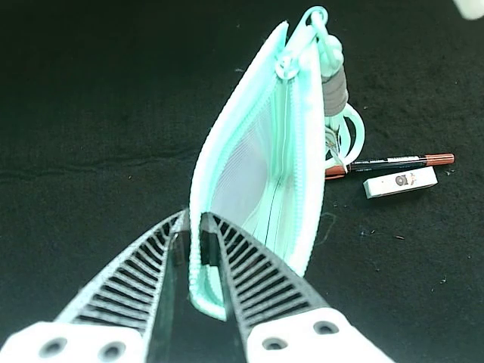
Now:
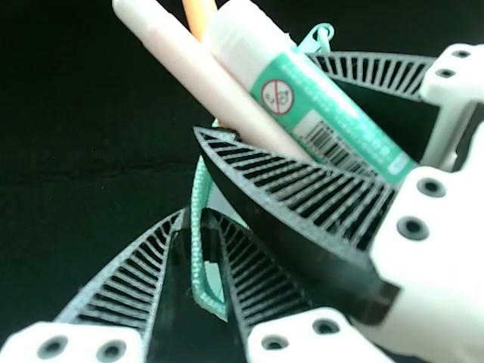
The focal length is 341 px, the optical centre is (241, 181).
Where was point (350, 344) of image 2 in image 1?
on the gripper
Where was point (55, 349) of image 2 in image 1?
on the gripper
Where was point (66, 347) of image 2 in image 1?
on the gripper
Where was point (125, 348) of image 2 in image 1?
on the gripper
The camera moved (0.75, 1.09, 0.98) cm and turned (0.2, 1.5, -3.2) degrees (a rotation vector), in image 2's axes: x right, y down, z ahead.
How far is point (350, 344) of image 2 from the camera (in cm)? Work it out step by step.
Same point in image 1: it moves with the camera, so can't triangulate
Depth by eye ≈ 6.8 cm
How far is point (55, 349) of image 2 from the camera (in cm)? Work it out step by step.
Same point in image 1: it moves with the camera, so can't triangulate
Depth by eye ≈ 7.0 cm
